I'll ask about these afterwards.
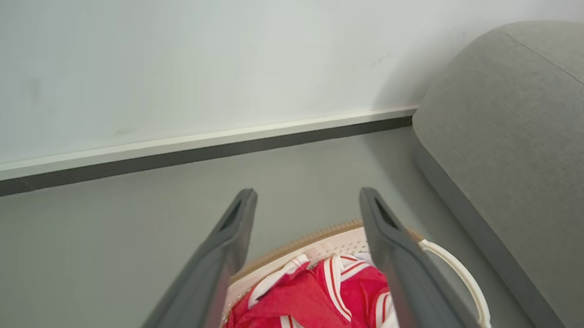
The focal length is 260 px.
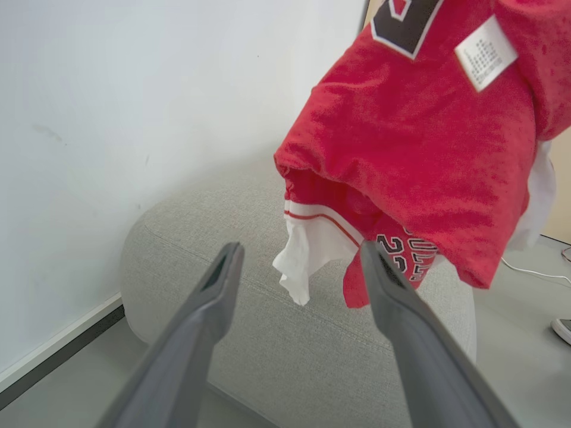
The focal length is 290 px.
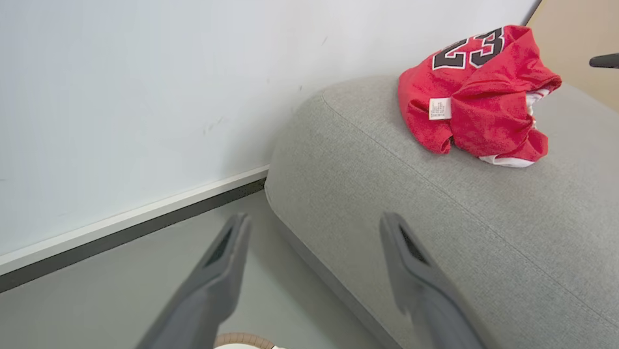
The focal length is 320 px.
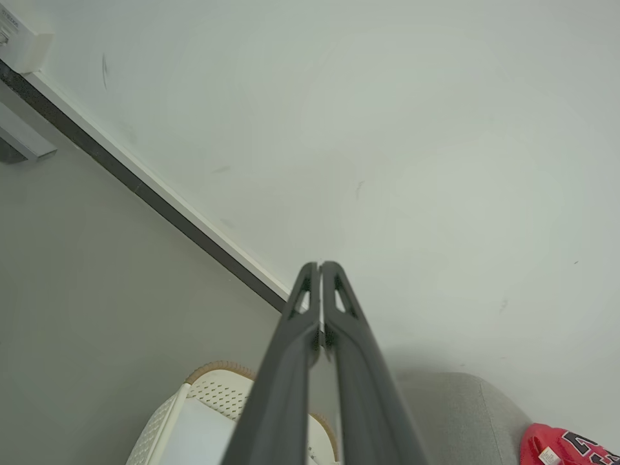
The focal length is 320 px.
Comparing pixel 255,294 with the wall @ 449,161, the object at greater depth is pixel 255,294.
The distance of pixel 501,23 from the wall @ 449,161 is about 8 inches.
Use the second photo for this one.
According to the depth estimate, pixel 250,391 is 16 inches from the camera.
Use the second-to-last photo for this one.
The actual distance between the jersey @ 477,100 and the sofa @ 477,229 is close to 6 inches.
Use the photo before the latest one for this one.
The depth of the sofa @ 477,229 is 14 inches.
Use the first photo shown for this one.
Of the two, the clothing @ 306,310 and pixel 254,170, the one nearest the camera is the clothing @ 306,310.
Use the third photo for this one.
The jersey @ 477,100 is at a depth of 16 inches.
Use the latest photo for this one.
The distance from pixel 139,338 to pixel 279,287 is 13 inches.
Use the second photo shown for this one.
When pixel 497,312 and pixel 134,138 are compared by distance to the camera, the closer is pixel 134,138.
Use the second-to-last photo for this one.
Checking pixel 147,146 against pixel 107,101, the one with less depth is pixel 107,101.
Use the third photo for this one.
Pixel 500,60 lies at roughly 16 inches from the camera.
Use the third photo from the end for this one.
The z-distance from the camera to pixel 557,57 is 6 inches.
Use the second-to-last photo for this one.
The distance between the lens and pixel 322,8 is 22 inches.
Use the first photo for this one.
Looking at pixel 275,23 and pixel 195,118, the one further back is pixel 195,118.
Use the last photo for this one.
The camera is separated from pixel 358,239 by 26 inches.
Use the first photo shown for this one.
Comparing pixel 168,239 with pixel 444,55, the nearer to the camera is pixel 168,239.
